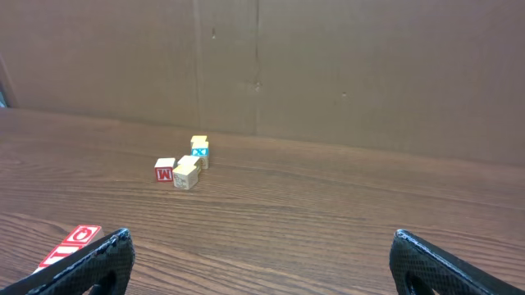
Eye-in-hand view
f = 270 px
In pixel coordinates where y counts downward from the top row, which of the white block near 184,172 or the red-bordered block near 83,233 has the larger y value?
the red-bordered block
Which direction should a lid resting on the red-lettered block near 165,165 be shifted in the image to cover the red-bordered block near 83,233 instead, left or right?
left
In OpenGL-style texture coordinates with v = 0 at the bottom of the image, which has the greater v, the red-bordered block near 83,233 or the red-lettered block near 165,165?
the red-lettered block
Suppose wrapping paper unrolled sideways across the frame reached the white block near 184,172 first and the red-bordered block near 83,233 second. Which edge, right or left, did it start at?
right
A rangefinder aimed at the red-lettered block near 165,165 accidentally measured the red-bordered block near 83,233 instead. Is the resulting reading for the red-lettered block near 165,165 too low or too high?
too low
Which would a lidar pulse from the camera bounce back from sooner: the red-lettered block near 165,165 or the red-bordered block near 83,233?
the red-bordered block
